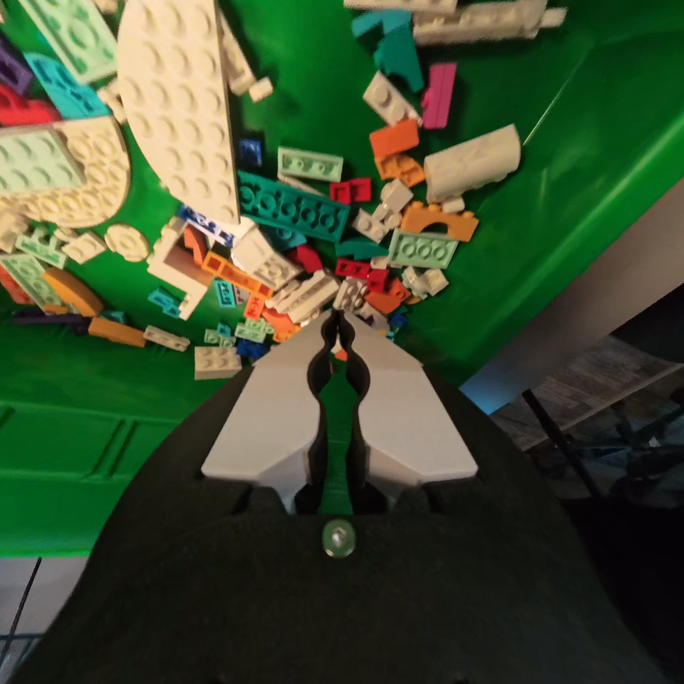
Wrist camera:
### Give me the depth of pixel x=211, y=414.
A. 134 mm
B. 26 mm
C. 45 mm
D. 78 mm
D. 78 mm

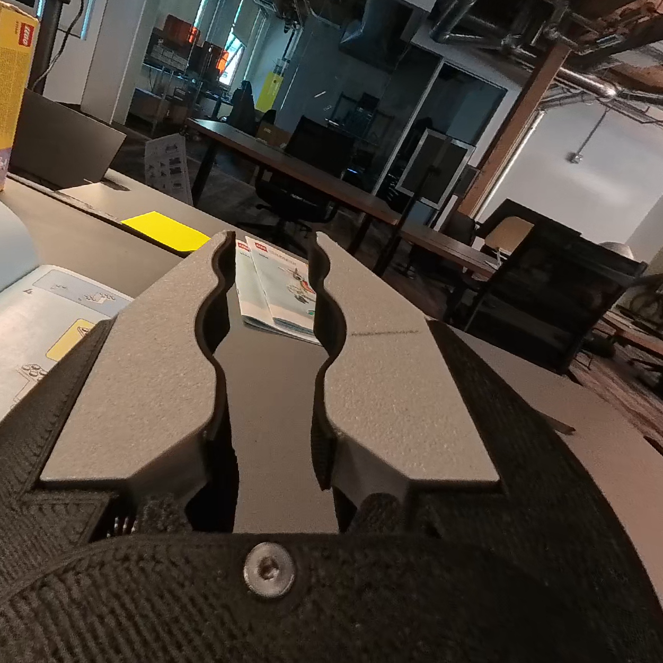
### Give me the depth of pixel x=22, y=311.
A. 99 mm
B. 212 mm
B. 212 mm

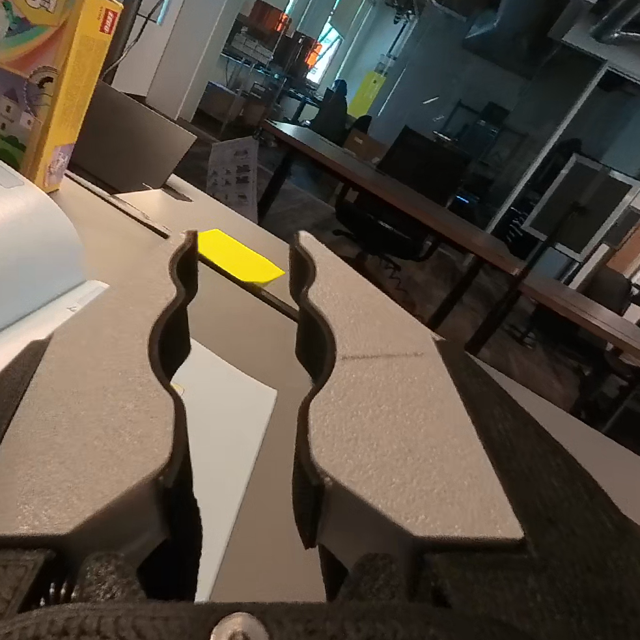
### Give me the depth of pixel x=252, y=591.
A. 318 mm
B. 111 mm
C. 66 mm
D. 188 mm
D. 188 mm

